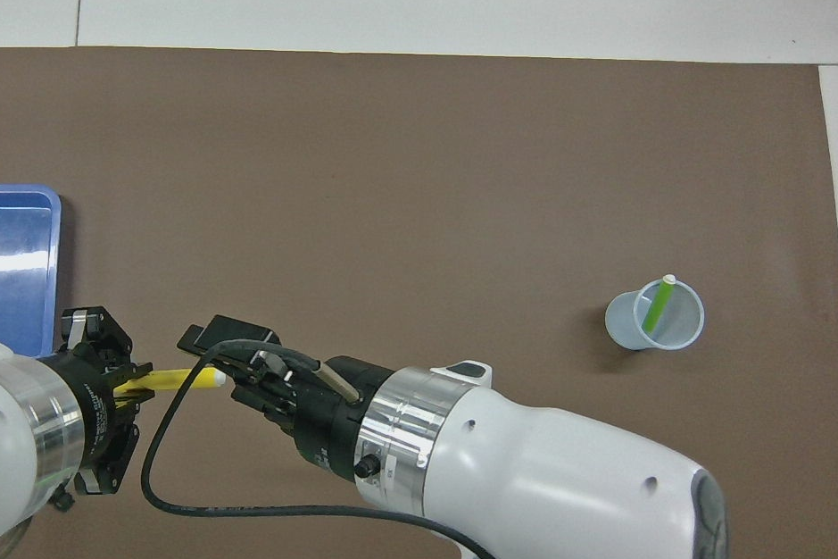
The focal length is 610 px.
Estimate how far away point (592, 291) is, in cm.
88.8
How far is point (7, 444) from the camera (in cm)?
27.4
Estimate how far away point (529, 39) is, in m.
0.941
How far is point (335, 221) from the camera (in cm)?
89.5
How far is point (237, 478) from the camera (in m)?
0.847
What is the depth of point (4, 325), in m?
0.857
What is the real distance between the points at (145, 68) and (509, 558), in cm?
86.3
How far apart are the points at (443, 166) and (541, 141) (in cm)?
15.5
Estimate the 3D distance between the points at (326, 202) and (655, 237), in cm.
48.4
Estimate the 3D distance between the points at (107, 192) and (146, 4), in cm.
30.3
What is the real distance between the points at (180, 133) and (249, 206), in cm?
15.9
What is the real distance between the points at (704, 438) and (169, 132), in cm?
89.0
